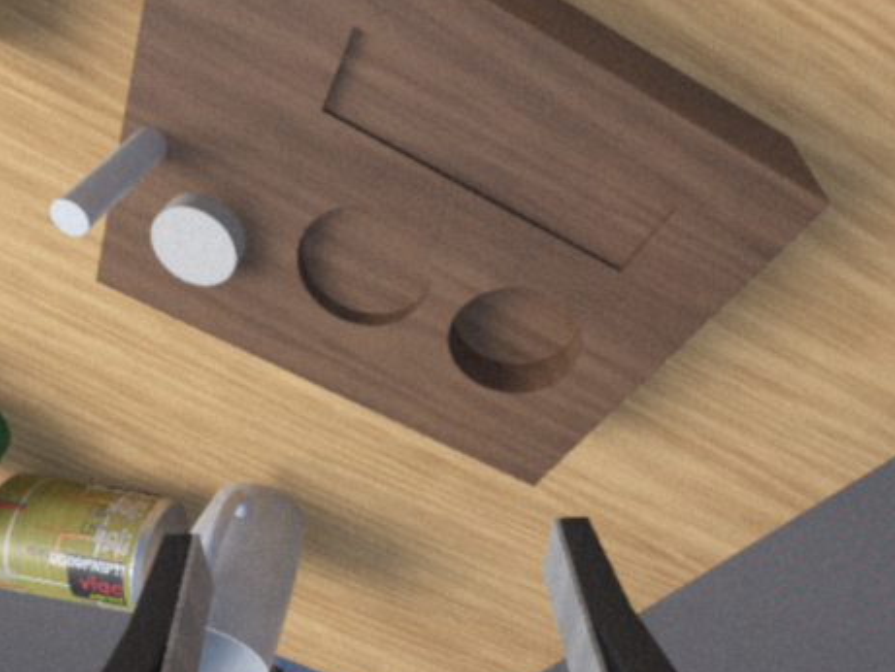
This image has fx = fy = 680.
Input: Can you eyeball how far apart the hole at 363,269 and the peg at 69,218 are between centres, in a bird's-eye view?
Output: 3 inches
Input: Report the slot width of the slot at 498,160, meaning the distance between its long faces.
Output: 1 inch
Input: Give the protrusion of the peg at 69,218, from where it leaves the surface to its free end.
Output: 2 inches
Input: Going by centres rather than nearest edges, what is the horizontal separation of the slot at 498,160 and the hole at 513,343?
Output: 3 inches
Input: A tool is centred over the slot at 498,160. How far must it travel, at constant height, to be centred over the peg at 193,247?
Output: 4 inches
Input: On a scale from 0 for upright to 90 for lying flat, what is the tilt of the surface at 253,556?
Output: 3 degrees
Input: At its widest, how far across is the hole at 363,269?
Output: 2 inches
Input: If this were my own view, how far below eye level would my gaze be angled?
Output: 53 degrees
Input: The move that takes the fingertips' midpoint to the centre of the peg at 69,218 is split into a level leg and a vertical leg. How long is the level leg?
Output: 4 inches
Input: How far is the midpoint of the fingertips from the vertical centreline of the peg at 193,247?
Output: 4 inches
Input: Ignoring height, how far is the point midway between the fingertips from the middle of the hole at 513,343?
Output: 2 inches
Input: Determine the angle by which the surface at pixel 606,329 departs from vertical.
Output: 90 degrees
